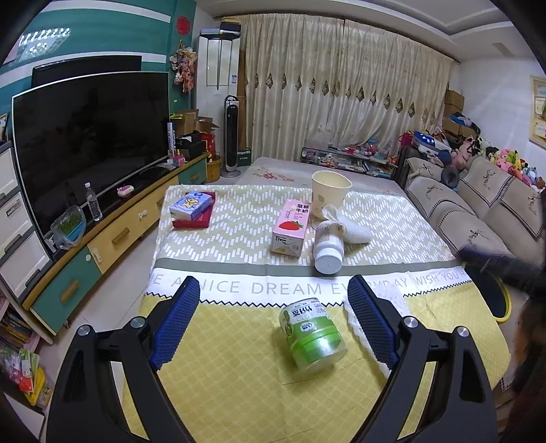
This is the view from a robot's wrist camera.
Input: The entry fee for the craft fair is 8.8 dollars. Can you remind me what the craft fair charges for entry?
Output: 8.8 dollars
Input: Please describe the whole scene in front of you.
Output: A table with a yellow and patterned cover fills the middle of the room, with a green-labelled container, a pink box and a pale cup among the things on it. A large dark television stands on a wooden cabinet on the left, and a light-coloured sofa with plush toys behind it is on the right. Long cream curtains hang across the back of the room.
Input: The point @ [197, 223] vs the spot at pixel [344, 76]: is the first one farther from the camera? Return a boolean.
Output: false
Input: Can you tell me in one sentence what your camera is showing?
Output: I see a lived-in room with a cloth-covered table holding a few items, with a television to the left and a sofa to the right.
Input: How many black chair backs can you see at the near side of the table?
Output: Two
